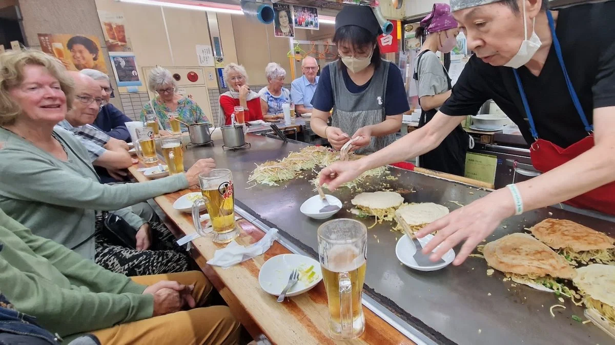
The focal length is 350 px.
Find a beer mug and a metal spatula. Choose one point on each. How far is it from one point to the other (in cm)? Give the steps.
Beer mug: at (344, 274), depth ≈ 55.9 cm
Metal spatula: at (417, 245), depth ≈ 76.5 cm
Offset in the image plane ≈ 18.4 cm
Depth offset = 76.5 - 55.9 = 20.6 cm
Total distance = √(offset in the image plane² + depth offset²) = √(18.4² + 20.6²) = 27.6 cm
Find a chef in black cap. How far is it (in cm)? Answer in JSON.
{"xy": [359, 87], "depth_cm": 155.1}
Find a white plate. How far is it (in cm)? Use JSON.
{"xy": [282, 273], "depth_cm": 72.4}
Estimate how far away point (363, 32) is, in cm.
134.2
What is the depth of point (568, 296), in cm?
62.1
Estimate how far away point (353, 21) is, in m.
1.33
